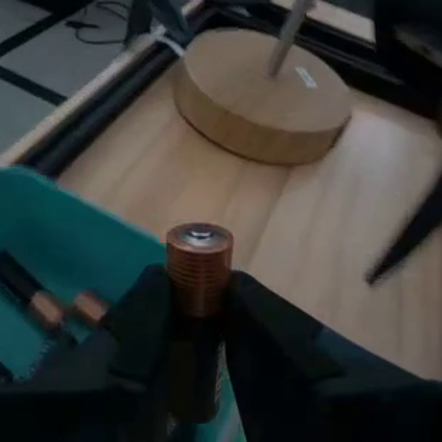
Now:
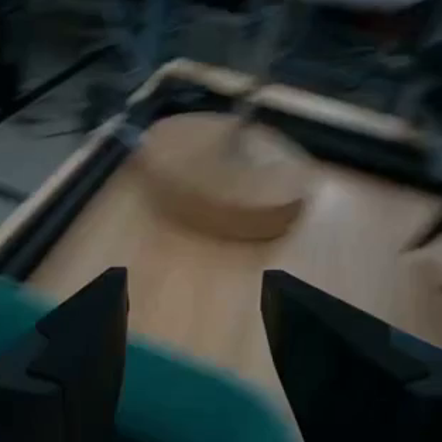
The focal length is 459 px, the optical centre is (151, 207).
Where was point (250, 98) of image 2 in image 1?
[299, 18]
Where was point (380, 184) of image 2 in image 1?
[425, 122]
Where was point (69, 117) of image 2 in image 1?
[121, 25]
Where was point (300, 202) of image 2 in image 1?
[334, 131]
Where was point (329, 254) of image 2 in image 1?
[353, 186]
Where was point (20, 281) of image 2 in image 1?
[51, 177]
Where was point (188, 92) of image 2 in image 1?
[236, 7]
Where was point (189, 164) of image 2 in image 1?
[226, 82]
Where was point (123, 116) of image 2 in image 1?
[168, 27]
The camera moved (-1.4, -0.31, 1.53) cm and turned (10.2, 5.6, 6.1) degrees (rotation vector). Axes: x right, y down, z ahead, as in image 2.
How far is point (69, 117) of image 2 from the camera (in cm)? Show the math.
Match in image 1: (121, 25)
Lens distortion: small
Corrected for the turn = (121, 25) rotated by (-10.2, -5.6, -6.1) degrees = (64, 119)
Shift in x = 64 − 69 = -5 px, too small to triangulate
Depth ≈ 214.8 cm
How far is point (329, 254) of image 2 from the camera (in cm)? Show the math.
Match in image 1: (353, 186)
Lens distortion: small
Corrected for the turn = (353, 186) rotated by (-10.2, -5.6, -6.1) degrees = (303, 249)
Shift in x = 303 − 329 = -26 px
Pixels from centre = 303 − 151 = 152 px
Depth = (focal length × move right − pixels from centre × move ahead) ÷ shift = (459 × (-1.4) − 152 × 1.53) ÷ (-26) = (-642.6 − 232.56) ÷ (-26) = -875.16 ÷ (-26) = 33.7 cm
